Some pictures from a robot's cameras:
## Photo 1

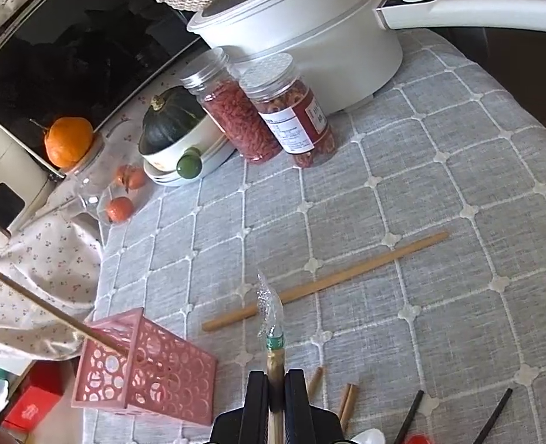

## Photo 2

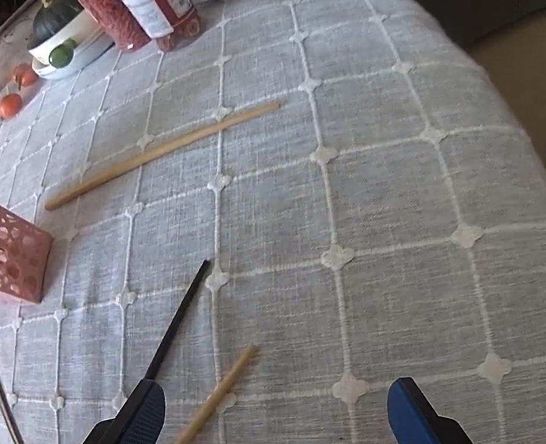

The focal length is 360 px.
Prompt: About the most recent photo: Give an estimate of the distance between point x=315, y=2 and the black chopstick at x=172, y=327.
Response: They're about 0.316 meters apart.

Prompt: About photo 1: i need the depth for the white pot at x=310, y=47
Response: The camera is 0.347 meters from the white pot at x=310, y=47.

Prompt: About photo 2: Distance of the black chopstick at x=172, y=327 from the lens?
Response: About 0.203 meters from the camera.

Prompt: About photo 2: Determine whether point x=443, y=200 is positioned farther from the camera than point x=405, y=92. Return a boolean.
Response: false

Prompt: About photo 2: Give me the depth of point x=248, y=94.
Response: 0.275 meters, roughly.

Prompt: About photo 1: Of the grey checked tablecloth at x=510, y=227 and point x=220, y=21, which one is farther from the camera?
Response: It would be point x=220, y=21.

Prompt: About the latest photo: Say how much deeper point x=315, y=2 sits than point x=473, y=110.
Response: Something like 0.104 meters.

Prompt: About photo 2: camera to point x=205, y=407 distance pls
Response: 0.172 meters, roughly.

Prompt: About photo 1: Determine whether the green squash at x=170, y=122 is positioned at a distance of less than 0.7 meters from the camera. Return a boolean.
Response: true

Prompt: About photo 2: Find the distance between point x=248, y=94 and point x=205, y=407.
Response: 0.225 meters

